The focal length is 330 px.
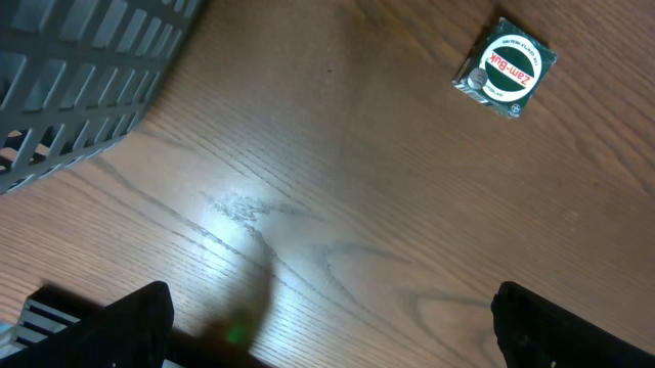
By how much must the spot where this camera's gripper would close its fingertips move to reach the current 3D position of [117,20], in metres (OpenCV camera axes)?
(-0.107, -0.116, 0.071)

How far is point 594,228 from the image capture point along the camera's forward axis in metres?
0.35

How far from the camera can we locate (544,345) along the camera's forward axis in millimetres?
69

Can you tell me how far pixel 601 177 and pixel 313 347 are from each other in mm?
354

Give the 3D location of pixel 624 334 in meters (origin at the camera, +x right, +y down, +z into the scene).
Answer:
(0.341, 0.174, 0.381)

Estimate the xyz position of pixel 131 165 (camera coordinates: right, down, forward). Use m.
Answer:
(-0.192, -0.019, 0.320)

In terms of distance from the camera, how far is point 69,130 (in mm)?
183

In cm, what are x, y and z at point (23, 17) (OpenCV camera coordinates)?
(-10.8, -5.9, 11.7)

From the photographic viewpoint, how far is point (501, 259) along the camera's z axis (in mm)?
355

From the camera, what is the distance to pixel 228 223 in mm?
336

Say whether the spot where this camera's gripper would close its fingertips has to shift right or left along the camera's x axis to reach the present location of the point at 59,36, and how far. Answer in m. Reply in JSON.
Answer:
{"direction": "left", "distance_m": 0.111}

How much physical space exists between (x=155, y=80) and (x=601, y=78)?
1.319 ft

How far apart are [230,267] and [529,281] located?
0.32 meters

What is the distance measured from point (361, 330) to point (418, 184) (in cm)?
17.5

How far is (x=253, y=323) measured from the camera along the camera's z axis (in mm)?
363

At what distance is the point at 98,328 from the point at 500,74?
32.1 cm

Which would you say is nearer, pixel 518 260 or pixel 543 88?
pixel 543 88

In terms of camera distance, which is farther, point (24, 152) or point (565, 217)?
point (565, 217)

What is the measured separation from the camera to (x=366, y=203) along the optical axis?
0.34 meters

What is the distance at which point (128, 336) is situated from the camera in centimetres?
8.0

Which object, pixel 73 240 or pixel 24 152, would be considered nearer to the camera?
pixel 24 152

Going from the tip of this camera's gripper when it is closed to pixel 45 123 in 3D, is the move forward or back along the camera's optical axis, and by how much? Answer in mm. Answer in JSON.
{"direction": "forward", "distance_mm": 64}

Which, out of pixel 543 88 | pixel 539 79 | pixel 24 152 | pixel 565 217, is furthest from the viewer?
pixel 565 217

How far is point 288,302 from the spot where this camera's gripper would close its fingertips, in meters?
0.28

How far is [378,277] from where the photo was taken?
0.35m

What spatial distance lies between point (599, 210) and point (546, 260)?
2.94 inches

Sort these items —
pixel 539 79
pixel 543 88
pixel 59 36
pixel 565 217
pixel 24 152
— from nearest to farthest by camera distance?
pixel 59 36, pixel 24 152, pixel 539 79, pixel 543 88, pixel 565 217
